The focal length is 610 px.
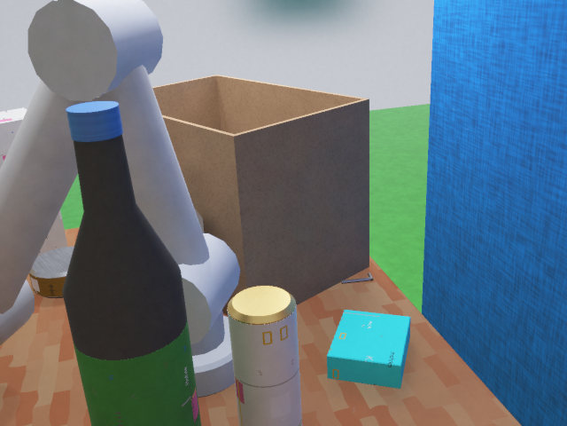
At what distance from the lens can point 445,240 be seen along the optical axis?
107.4 cm

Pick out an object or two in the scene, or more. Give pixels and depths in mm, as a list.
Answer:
- box [369, 349]: 582 mm
- bottle [124, 291]: 366 mm

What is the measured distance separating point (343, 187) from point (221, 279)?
22.0 cm

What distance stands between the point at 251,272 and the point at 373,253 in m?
2.307

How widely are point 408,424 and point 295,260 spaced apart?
232mm

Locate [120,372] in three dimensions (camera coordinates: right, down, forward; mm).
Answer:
(-103, 100, 382)

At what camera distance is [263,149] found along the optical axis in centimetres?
61.7

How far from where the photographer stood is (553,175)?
765mm

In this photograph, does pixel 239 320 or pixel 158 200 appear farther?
pixel 158 200

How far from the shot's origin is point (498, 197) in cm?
89.1

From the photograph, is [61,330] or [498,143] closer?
[61,330]

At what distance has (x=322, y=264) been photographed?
0.726m

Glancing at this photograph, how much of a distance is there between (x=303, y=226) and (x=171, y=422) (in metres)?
0.320

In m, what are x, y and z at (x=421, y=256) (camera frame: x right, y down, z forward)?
(0.647, 0.202, 2.854)

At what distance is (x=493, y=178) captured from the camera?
89.6 cm

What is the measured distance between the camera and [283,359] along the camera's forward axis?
0.463m

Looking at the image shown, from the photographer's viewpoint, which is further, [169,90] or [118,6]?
[169,90]

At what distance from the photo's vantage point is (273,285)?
2.225 ft
